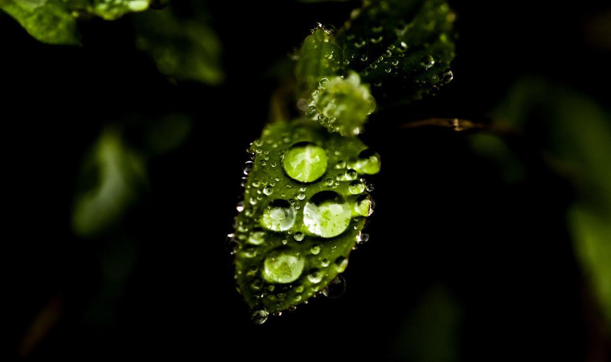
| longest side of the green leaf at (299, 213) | 0.02 m |
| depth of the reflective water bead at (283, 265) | 0.05 m |
